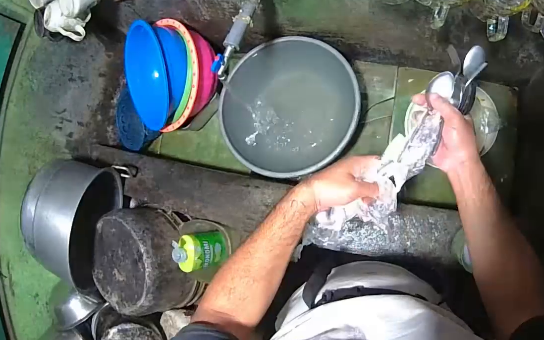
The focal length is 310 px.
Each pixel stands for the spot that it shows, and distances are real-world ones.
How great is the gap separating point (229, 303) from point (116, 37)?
1070 mm

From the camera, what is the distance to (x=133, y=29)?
0.77 m

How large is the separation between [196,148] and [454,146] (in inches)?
33.86

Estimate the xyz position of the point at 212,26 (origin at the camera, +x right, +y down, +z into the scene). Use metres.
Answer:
(-0.193, -0.413, 0.817)

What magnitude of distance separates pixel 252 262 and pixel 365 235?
1.140 ft

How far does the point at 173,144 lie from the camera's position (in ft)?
3.60

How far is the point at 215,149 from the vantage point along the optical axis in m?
1.03

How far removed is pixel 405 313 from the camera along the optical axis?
0.949 ft

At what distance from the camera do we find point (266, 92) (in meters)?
0.79

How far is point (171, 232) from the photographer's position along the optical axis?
78.3cm

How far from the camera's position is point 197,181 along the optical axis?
816 mm

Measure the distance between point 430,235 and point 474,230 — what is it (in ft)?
0.88

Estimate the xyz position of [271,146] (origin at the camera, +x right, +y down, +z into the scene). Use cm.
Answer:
(-0.1, -6.1, 79.1)

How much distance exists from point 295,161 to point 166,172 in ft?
1.22

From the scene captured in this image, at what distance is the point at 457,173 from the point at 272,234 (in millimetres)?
280

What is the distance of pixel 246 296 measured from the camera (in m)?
0.38

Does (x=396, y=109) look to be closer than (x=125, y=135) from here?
Yes

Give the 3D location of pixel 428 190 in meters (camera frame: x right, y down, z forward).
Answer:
(0.470, 0.066, 0.837)

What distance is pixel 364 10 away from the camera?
0.59 metres
